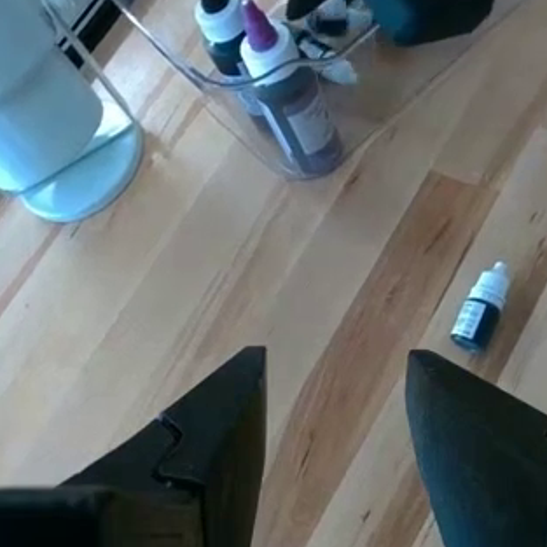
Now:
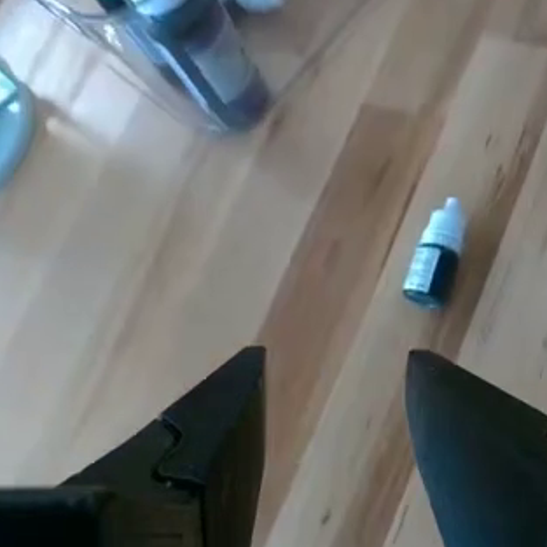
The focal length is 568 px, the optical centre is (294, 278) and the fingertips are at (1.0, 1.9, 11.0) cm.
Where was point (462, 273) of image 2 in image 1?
[501, 326]
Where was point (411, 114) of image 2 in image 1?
[470, 184]
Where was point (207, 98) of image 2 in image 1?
[292, 149]
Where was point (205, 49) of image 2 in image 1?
[299, 112]
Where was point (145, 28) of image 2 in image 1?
[252, 90]
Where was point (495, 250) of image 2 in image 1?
[531, 311]
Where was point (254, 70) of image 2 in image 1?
[333, 130]
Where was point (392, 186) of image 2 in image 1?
[449, 244]
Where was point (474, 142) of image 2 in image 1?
[522, 216]
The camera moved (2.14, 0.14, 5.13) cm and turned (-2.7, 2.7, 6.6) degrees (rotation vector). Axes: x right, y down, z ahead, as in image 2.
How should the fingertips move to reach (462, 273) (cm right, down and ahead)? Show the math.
Same point in image 1: (501, 326)
Lens distortion: small, but the point shifts too little to triangulate reliably
Estimated depth ~ 25.0 cm
Right of the camera = (x - centre x) * depth / focal length = (462 - 294) * 25.0 / 568 = 7.4 cm
Down from the camera = (y - centre y) * depth / focal length = (273 - 278) * 25.0 / 568 = -0.2 cm
From the fingertips = (right, down, depth) - fingertips = (7.4, -0.2, 25.0) - (1.0, 1.9, 11.0) = (6.4, -2.1, 14.0) cm
Would closing now pinch that exact spot? no
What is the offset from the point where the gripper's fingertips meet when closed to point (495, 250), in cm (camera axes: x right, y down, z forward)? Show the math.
Same point in image 1: (531, 311)
Lens distortion: small
With the camera's turn undone = (531, 311) rotated by (2.7, -2.7, -6.6) degrees = (501, 258)
Shift in y = 258 - 250 = 8 px, too small to triangulate
Estimated depth ~ 24.9 cm
Right of the camera = (x - centre x) * depth / focal length = (495 - 294) * 24.9 / 568 = 8.8 cm
Down from the camera = (y - centre y) * depth / focal length = (250 - 278) * 24.9 / 568 = -1.2 cm
From the fingertips = (right, down, depth) - fingertips = (8.8, -1.2, 24.9) - (1.0, 1.9, 11.0) = (7.8, -3.1, 13.9) cm
Would closing now pinch that exact spot? no
